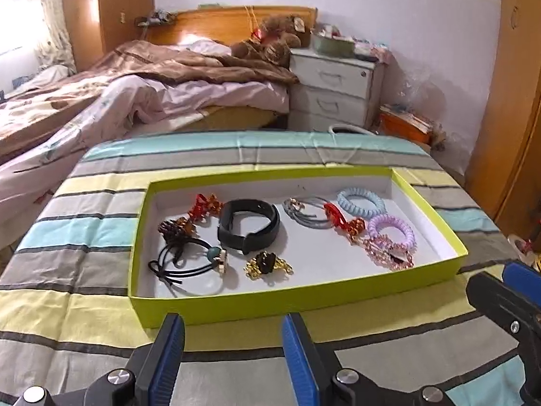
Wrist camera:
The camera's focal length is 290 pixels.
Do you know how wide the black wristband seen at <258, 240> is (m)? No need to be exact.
Roughly 0.05 m.
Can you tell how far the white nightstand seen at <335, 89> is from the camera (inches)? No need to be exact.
Approximately 44 in.
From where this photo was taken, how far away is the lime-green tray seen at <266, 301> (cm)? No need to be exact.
The lime-green tray seen at <266, 301> sits about 19 cm away.
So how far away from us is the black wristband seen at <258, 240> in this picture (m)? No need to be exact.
Approximately 0.24 m.
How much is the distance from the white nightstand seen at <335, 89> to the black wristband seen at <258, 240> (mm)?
Around 1200 mm.
